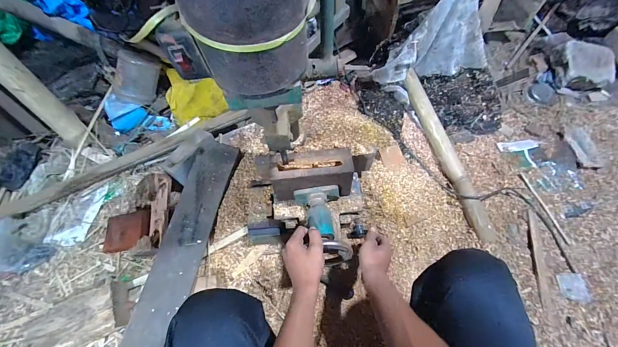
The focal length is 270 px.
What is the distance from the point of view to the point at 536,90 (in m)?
1.058

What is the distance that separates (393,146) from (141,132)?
938mm

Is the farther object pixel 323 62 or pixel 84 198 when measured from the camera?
pixel 84 198

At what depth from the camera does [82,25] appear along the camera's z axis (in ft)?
3.177

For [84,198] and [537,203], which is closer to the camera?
[537,203]

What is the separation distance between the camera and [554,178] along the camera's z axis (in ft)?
2.778

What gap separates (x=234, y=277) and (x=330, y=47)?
644mm

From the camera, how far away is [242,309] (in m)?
0.396

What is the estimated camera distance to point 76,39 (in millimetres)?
987

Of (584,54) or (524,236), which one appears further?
(584,54)

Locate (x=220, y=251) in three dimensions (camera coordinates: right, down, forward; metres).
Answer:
(-0.255, 0.226, 0.766)

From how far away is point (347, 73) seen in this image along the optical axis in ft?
3.312

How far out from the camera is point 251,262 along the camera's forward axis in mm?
750

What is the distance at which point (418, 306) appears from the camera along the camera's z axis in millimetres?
431

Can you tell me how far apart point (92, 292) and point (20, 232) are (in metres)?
0.387

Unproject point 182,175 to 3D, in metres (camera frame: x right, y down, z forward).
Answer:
(-0.385, 0.005, 0.810)

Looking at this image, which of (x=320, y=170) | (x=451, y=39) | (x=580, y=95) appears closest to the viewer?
(x=320, y=170)

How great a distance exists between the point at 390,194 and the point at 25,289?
1.123 metres

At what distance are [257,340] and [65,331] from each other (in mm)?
624

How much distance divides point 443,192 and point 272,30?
29.47 inches

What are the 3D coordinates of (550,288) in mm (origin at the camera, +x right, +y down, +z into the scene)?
(641, 305, 708)

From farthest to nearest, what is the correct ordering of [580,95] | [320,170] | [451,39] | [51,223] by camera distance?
1. [580,95]
2. [51,223]
3. [451,39]
4. [320,170]

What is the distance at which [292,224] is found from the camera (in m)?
0.652
